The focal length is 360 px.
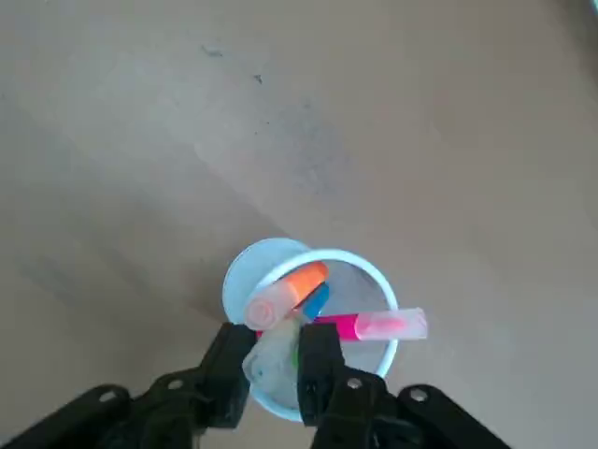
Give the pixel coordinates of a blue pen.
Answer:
[317,302]

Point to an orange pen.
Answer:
(284, 294)

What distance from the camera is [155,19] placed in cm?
22.9

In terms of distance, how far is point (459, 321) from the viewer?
33.3cm

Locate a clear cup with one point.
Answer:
(378, 352)

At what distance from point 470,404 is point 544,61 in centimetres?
33.5

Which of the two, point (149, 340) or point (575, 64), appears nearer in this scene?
point (149, 340)

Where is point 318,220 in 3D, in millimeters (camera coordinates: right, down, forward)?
(12, -6, 277)

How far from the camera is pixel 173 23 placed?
232 mm

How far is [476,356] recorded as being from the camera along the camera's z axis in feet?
1.129

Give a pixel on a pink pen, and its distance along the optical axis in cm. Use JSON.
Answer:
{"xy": [378, 325], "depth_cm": 18.8}

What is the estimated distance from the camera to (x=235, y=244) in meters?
0.259

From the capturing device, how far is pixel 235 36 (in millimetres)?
246

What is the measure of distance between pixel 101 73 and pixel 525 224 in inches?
14.81

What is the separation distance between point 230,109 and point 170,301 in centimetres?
13.8

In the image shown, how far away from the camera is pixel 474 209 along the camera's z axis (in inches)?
12.85

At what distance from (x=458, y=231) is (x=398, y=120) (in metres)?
0.114

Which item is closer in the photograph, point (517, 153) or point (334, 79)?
point (334, 79)

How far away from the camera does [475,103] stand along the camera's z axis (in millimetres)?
316

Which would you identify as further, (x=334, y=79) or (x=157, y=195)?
(x=334, y=79)

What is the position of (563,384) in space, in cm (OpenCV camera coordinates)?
(28.4, 17.0, 38.9)
